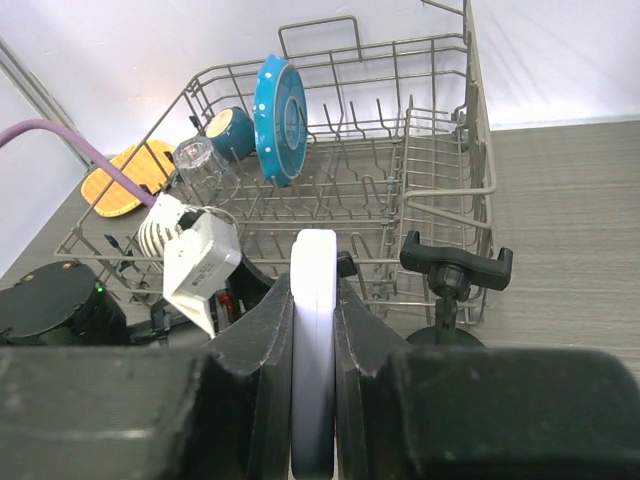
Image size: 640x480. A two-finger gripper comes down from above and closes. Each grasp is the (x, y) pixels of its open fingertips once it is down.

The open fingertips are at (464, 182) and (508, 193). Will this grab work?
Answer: Yes

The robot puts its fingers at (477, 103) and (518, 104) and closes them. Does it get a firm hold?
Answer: No

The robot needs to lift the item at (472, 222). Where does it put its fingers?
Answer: [[462, 163], [505, 172]]

